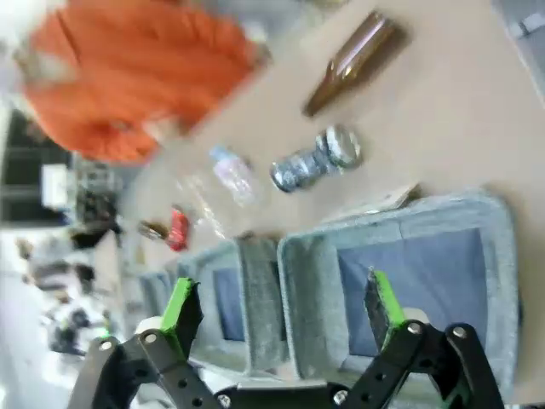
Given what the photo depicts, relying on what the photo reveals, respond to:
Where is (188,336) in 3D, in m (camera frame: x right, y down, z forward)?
(-0.035, 0.052, 0.118)

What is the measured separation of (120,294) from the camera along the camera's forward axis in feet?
6.618

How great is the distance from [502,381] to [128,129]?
965mm

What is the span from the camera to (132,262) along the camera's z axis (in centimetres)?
231.2

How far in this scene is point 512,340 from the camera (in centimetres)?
19.7

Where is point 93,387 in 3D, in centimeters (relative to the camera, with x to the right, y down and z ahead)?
(-5.2, 5.1, 6.9)

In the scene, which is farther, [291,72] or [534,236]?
[291,72]

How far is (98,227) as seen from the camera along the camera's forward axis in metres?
4.113

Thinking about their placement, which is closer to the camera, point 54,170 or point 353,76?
point 353,76

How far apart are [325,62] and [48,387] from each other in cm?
587.2

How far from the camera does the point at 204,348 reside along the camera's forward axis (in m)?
0.634

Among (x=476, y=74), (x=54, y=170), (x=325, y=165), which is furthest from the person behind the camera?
(x=54, y=170)

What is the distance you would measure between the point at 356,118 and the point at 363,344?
31.6 cm

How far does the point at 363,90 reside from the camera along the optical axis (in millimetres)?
396

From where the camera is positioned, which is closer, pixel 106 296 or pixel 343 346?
pixel 343 346

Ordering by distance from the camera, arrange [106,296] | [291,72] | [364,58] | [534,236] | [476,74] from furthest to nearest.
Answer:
1. [106,296]
2. [291,72]
3. [364,58]
4. [476,74]
5. [534,236]

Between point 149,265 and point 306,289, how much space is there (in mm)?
795

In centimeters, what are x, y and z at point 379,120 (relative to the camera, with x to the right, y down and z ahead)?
(13.9, -11.7, 37.9)

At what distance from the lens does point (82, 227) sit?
12.944 feet

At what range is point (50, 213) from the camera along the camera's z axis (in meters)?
4.311

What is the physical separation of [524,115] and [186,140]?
744 mm

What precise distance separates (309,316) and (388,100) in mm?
311

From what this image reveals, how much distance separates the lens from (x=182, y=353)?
0.108 m
